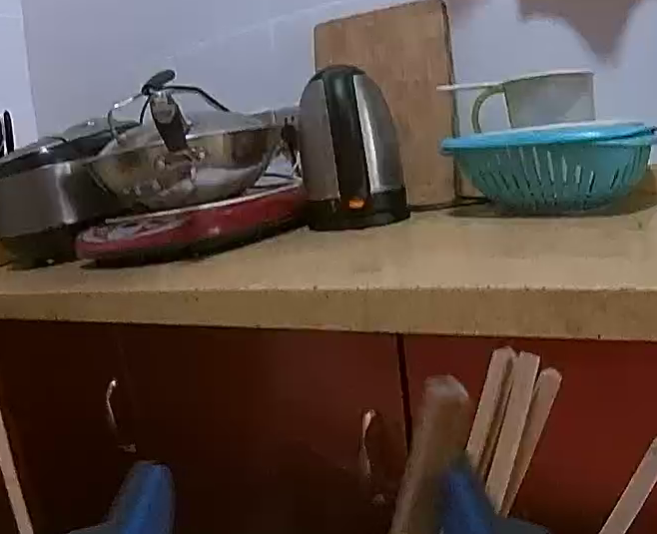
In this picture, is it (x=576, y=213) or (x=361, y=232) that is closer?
(x=576, y=213)

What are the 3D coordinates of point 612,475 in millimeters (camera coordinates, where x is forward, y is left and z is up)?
(442, -235, -166)

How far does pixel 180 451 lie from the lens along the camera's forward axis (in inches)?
27.38

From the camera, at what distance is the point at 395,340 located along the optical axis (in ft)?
1.71

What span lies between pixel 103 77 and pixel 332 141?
861 mm

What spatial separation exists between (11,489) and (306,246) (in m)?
0.55

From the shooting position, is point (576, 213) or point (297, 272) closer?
point (297, 272)

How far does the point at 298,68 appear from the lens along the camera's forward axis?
113.2 centimetres

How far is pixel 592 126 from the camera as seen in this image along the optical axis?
663 mm

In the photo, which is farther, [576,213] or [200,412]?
[576,213]

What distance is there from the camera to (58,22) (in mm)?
1444

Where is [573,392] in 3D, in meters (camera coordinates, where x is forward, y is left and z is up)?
(0.445, -0.193, -0.095)

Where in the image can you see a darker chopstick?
(419,497)

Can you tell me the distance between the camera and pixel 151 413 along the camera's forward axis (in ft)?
2.31

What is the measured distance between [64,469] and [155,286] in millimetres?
417

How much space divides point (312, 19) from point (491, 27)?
1.127ft

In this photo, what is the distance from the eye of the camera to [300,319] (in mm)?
537

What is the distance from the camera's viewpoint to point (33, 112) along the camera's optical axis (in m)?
1.57
